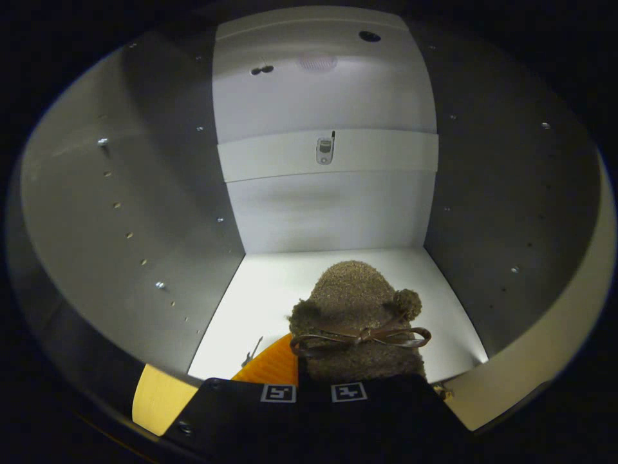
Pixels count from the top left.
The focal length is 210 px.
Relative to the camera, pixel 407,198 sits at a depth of 307 mm.
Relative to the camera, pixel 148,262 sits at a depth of 158 mm.
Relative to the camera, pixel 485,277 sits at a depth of 173 mm.
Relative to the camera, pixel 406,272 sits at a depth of 287 mm.
